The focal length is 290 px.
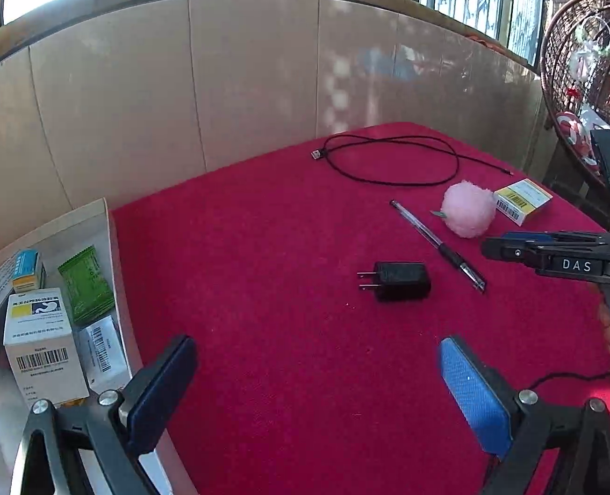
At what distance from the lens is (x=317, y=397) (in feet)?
0.551

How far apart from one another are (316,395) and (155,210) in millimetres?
283

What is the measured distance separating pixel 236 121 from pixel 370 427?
0.389 metres

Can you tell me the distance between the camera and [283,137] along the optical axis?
43.6cm

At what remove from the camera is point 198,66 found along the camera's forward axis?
292 millimetres

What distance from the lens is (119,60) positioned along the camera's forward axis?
0.226 m

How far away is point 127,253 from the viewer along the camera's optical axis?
264mm

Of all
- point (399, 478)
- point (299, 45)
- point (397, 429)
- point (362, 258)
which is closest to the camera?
point (399, 478)

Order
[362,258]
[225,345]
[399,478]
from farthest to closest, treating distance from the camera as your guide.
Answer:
[362,258] → [225,345] → [399,478]

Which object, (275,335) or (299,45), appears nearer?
(275,335)

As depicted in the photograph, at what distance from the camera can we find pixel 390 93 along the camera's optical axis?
517 millimetres

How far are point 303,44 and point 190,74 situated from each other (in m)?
0.176

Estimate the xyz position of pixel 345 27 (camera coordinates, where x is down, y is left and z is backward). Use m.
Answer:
(-0.365, -0.062, -0.371)

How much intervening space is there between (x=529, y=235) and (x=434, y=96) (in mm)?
572

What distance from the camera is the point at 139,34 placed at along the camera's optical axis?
221 mm

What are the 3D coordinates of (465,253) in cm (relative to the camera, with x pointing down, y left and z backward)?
(0.6, -16.3, -26.2)

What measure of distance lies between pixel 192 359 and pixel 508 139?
5.589 ft

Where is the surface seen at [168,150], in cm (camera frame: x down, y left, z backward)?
(-12.8, 17.9, -33.4)

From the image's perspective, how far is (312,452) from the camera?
0.140 meters

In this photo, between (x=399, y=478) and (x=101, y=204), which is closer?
(x=399, y=478)

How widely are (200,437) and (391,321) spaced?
16.1cm

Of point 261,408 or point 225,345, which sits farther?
point 225,345

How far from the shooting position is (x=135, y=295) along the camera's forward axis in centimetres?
22.5
